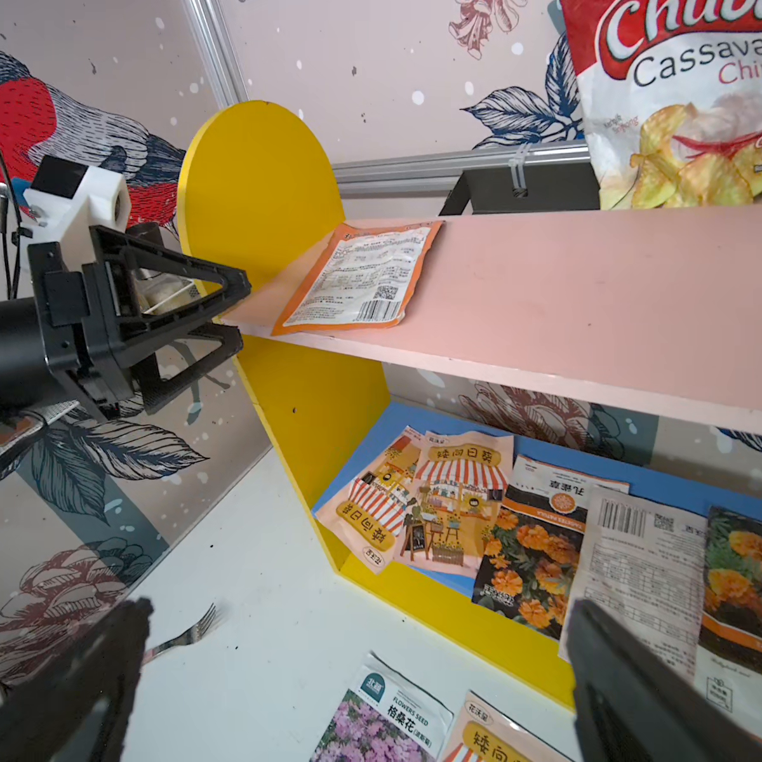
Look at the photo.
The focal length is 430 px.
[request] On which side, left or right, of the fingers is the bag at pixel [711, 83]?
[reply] Right.
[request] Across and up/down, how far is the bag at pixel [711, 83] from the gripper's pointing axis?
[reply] Right by 25.5 centimetres, up by 12.6 centimetres.
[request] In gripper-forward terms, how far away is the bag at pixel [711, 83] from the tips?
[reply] 30.0 centimetres.
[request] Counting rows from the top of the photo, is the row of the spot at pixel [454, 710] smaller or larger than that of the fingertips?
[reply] Larger.
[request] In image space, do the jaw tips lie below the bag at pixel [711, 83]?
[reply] Yes.
